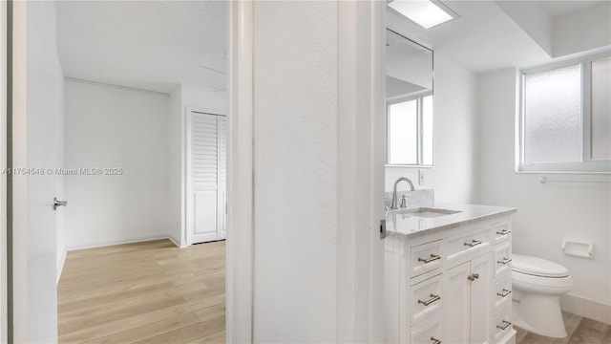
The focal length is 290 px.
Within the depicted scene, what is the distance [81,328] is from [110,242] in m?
2.32

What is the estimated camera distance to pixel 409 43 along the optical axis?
2172mm

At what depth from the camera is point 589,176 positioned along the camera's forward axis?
2.25 meters

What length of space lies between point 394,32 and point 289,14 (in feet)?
4.34

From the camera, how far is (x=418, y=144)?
231cm

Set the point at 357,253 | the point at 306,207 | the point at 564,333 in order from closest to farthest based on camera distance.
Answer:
the point at 357,253 < the point at 306,207 < the point at 564,333

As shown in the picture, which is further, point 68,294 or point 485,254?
point 68,294

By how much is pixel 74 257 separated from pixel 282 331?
11.7 feet

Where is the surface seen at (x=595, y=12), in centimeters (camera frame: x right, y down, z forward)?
(220, -121, 217)

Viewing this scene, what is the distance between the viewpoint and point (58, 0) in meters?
1.95

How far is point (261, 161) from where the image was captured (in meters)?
1.19

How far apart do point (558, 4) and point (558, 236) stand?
1847 mm

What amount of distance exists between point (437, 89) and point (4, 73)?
260 centimetres

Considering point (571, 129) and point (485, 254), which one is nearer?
point (485, 254)

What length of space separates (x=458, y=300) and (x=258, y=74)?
4.86 ft

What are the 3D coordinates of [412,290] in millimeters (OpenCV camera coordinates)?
(462, 511, 1229)

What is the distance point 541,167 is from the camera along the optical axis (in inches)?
102

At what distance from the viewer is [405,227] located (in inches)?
51.6

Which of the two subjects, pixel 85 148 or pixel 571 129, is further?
pixel 85 148

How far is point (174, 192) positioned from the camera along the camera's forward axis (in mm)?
4152

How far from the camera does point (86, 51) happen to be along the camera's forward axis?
2.77 meters

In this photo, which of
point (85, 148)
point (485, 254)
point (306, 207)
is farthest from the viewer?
point (85, 148)

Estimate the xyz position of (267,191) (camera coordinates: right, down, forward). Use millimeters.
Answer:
(-153, 79, 1156)
